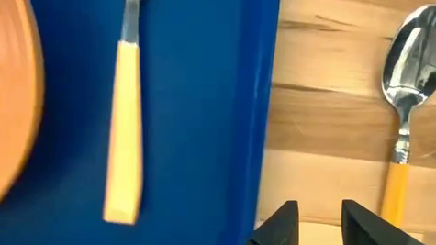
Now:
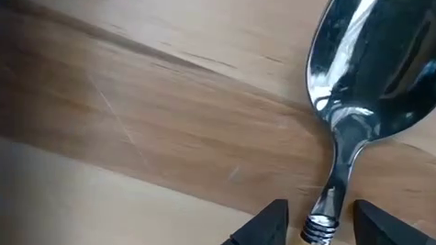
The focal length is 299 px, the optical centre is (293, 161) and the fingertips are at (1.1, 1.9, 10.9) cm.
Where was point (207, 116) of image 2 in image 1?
[337, 112]
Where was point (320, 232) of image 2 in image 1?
[402, 156]
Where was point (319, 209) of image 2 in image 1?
[398, 146]
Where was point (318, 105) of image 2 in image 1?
[387, 95]
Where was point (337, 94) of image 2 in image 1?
[396, 88]
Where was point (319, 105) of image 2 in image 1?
[388, 95]
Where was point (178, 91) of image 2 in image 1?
[322, 104]
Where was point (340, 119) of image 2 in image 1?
[399, 99]
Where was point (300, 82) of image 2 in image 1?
[377, 87]
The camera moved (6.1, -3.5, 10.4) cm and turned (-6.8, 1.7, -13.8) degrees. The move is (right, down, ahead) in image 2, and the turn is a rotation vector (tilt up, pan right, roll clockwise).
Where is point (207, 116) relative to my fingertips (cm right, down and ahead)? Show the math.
Match in image 1: (337, 112)
Lens distortion: small
With the camera's turn undone = (337, 112) rotated by (6.8, -1.7, 13.8) degrees = (344, 87)
Parallax in x = 344 - 207 = 137 px
Pixels from centre = 344 - 293 = 51 px
Depth = (focal length * move right - pixels from centre * move ahead) / parallax = (299 * 6.1 - 51 * 10.4) / 137 = (1823.9 - 530.4) / 137 = 1293.5 / 137 = 9.4 cm
Right of the camera = (x - centre x) * depth / focal length = (207 - 293) * 9.4 / 299 = -2.7 cm
Down from the camera = (y - centre y) * depth / focal length = (116 - 161) * 9.4 / 299 = -1.4 cm
Offset = (right, down, depth) - fingertips = (-2.7, -1.4, 9.4) - (1.1, 1.9, 10.9) = (-3.8, -3.3, -1.5) cm
Between the fingers? no
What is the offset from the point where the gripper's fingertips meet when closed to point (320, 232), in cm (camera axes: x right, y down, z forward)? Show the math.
Match in image 1: (402, 156)
Lens distortion: small
With the camera's turn undone = (402, 156) rotated by (6.8, -1.7, 13.8) degrees = (395, 146)
Parallax in y = 146 - 232 = -86 px
Pixels from centre = 146 - 161 = -15 px
Depth = (focal length * move down - pixels from centre * move ahead) / parallax = (299 * (-3.5) - (-15) * 10.4) / (-86) = (-1046.5 - (-156)) / (-86) = -890.5 / (-86) = 10.4 cm
Right of the camera = (x - centre x) * depth / focal length = (320 - 293) * 10.4 / 299 = 0.9 cm
Down from the camera = (y - centre y) * depth / focal length = (232 - 161) * 10.4 / 299 = 2.5 cm
Offset = (right, down, depth) - fingertips = (0.9, 2.5, 10.4) - (1.1, 1.9, 10.9) = (-0.2, 0.6, -0.5) cm
Between the fingers? yes
